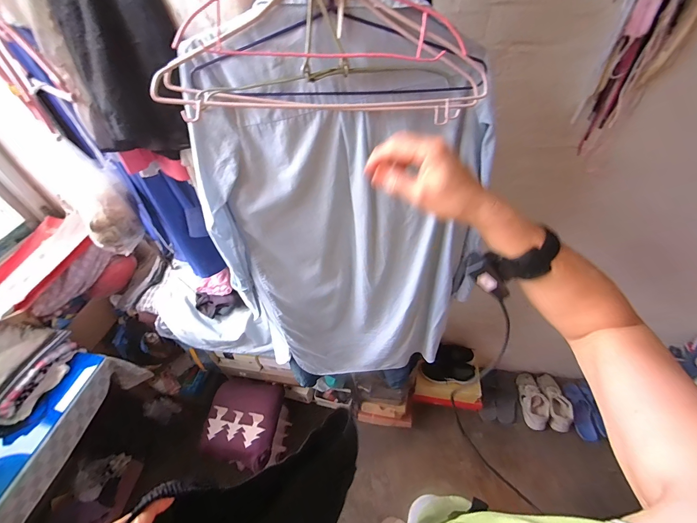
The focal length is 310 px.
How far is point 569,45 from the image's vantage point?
63.9 cm

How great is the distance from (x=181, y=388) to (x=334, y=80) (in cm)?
151.0

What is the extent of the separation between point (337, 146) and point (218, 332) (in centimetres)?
81.7

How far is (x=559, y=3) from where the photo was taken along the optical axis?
0.603 m

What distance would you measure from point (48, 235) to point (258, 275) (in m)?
1.048

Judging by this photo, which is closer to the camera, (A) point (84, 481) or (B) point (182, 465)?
(A) point (84, 481)

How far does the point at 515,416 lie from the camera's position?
57.32 inches

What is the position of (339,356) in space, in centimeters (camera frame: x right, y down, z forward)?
(-2.9, 29.1, 93.6)

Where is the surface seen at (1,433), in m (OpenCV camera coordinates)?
(-0.984, 0.488, 0.865)

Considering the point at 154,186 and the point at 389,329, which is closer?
the point at 154,186

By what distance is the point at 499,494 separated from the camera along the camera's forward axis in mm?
1258

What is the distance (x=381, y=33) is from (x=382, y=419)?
1.419m

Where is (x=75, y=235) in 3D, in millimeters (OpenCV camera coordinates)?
(-993, -95, 1108)

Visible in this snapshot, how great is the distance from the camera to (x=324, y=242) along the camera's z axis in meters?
0.636

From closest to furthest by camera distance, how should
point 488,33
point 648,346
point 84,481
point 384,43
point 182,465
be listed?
1. point 648,346
2. point 384,43
3. point 488,33
4. point 84,481
5. point 182,465

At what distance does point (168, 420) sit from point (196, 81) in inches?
63.91

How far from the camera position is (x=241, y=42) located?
1.367ft

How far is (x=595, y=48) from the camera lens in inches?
24.87

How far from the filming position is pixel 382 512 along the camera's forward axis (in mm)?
1268

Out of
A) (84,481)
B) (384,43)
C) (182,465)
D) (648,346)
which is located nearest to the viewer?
(648,346)

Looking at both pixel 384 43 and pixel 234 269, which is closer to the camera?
pixel 384 43

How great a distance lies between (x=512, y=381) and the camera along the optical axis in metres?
1.556

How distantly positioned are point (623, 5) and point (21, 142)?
5.701 ft
